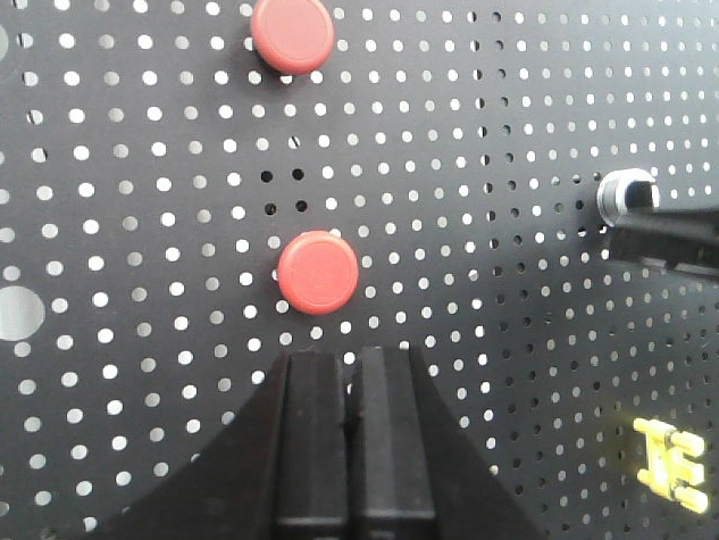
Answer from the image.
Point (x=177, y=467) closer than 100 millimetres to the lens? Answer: no
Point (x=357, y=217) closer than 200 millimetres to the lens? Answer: no
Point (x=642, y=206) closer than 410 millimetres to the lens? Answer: yes
